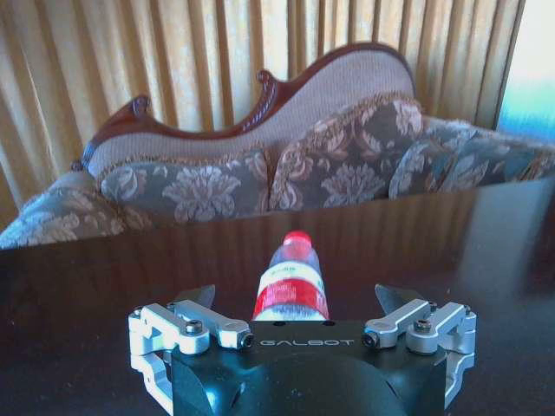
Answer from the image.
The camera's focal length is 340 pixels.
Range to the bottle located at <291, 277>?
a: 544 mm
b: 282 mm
b

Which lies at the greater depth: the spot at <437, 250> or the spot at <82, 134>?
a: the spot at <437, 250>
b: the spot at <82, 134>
b

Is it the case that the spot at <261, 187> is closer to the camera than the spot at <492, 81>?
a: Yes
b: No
a

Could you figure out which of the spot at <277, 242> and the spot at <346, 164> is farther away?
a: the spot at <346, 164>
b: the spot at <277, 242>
a

